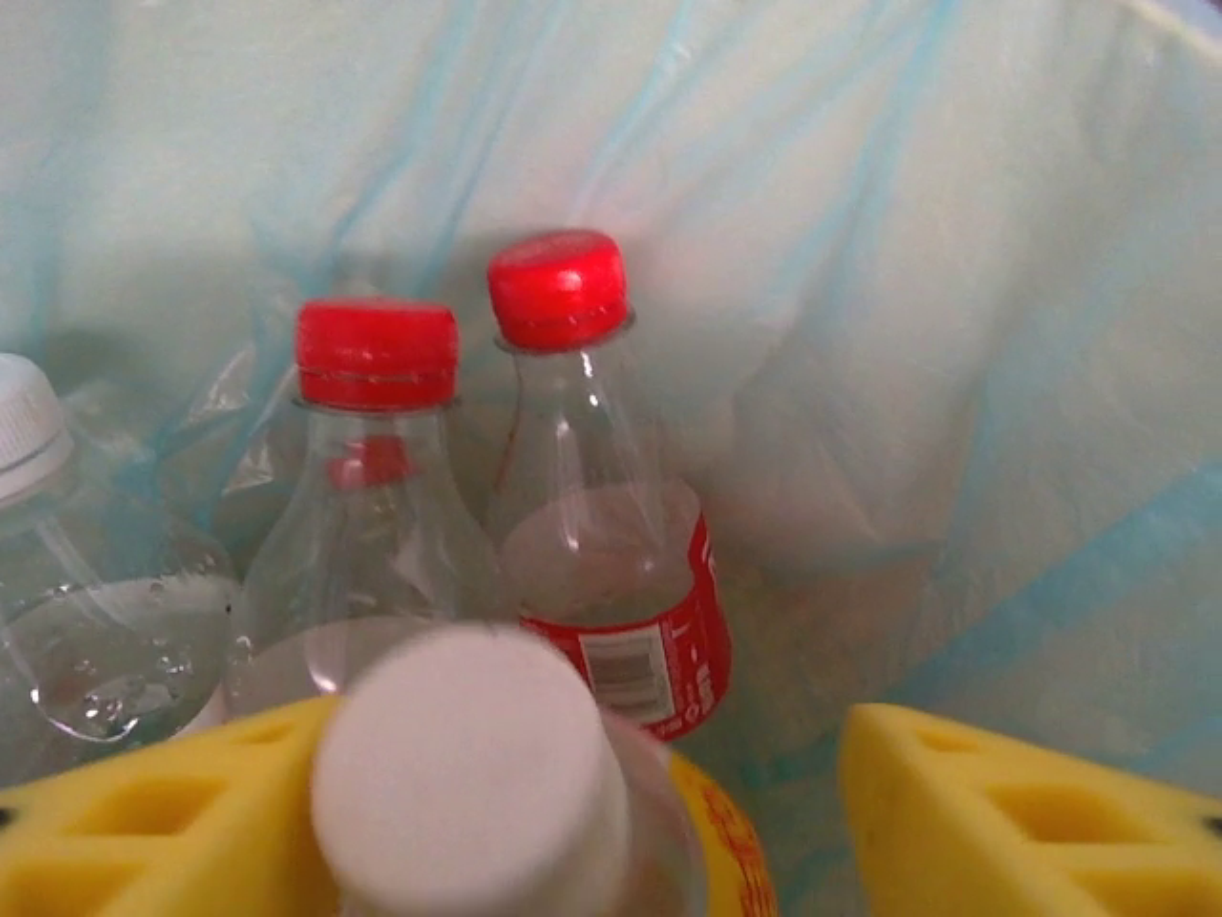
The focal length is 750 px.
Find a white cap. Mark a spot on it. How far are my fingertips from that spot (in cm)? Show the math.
Where the fingertips would meet: at (604, 739), depth ≈ 9.4 cm
White cap: at (472, 791), depth ≈ 7.2 cm
Forward = object depth − fingertip depth = 7.2 − 9.4 = -2.2 cm
Right of the fingertips ≈ -1.3 cm
Down from the fingertips ≈ -0.3 cm
Straight-line distance = √(forward² + right² + down²) = √((-2.2)² + (-1.3)² + (-0.3)²) = 2.6 cm
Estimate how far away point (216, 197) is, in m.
0.146
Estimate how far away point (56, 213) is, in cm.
13.9
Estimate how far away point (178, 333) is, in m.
0.165
